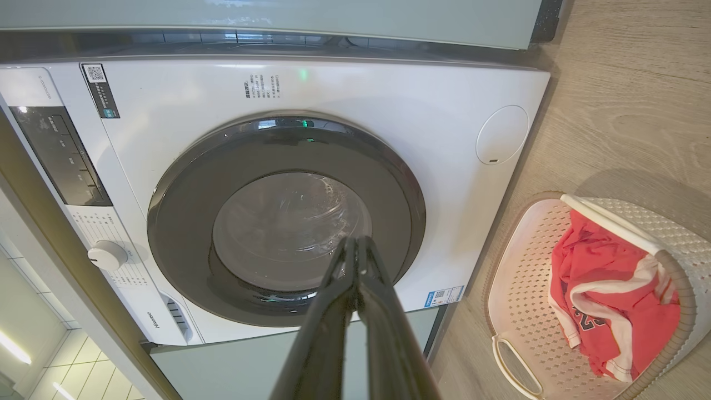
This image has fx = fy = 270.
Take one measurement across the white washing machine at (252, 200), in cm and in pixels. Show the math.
Actual size ≈ 81.8 cm
Edges: (57, 200), (501, 200)
Apparent size = 501 - 57 = 444 px
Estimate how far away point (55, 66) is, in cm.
33.5
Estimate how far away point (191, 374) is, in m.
0.715
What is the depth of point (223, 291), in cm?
53.4
